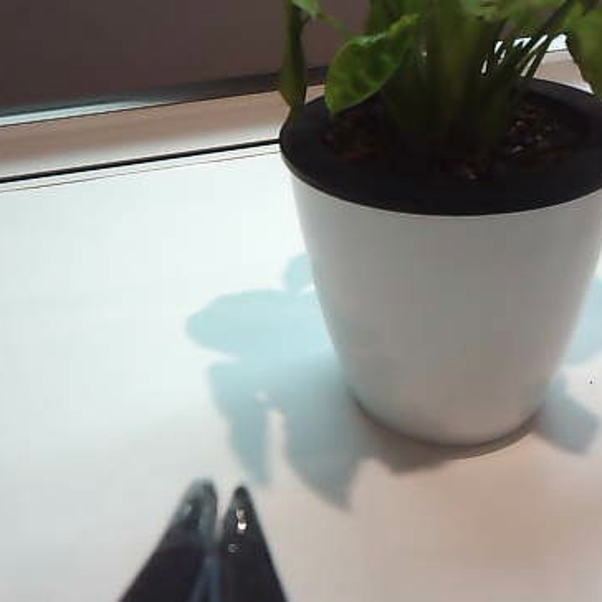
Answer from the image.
Input: The gripper tips — how far from the white pot @ 457,295, in mm? A rough figure will do. Digits only.
Output: 175
